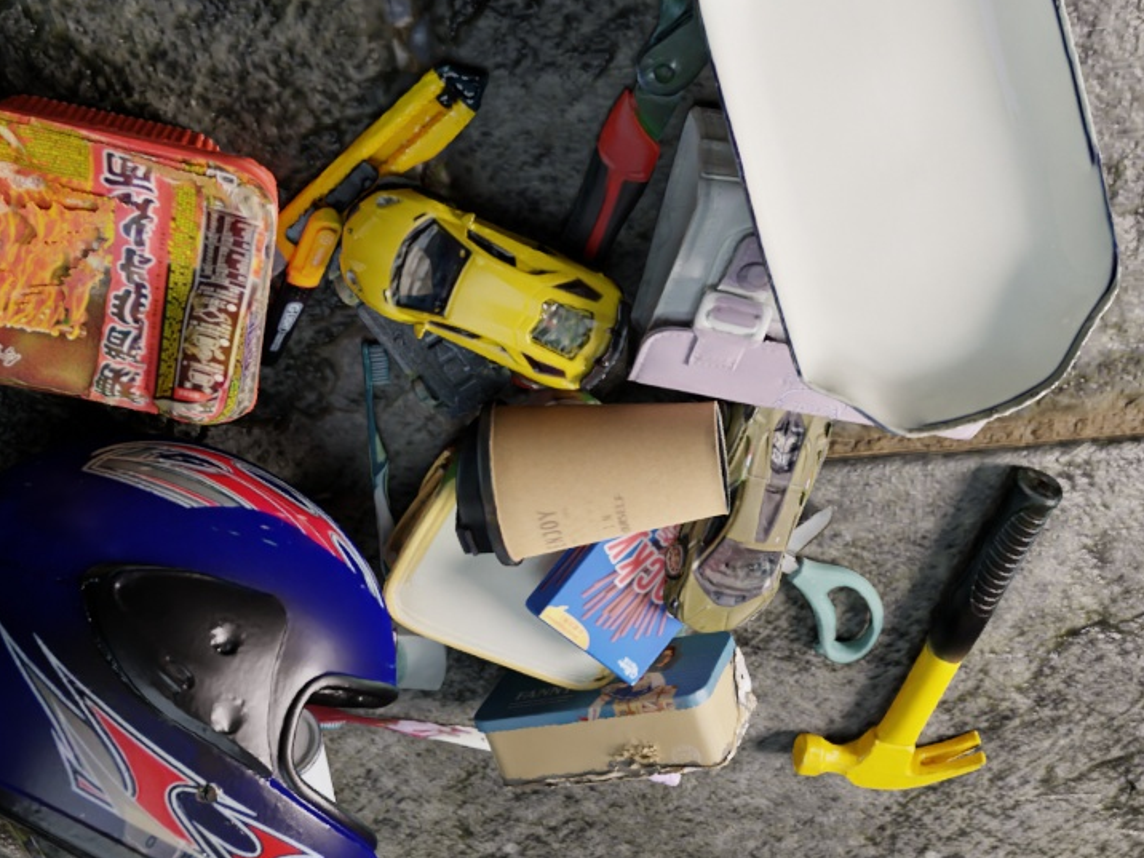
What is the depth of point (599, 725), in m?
0.930
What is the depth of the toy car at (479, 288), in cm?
75.2
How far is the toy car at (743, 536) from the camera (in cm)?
84.4
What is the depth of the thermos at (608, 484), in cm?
79.3
